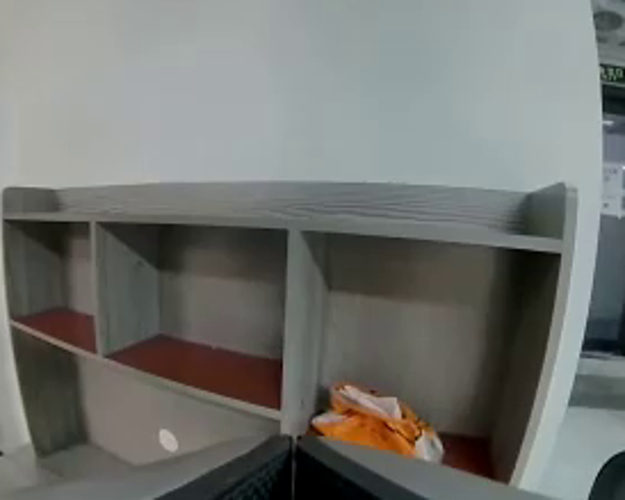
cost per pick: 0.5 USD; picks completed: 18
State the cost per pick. 0.5 USD
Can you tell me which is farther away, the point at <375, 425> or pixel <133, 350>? pixel <133, 350>
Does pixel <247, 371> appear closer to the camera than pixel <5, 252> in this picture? yes
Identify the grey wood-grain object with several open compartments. It is a shelf unit.
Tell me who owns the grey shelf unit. Can't tell from the photo.
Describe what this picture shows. A grey wood-grain shelf unit with reddish-brown shelf surfaces stands against a pale wall, with a crumpled orange and white item in its right-hand compartment and dark gripper parts at the bottom edge.
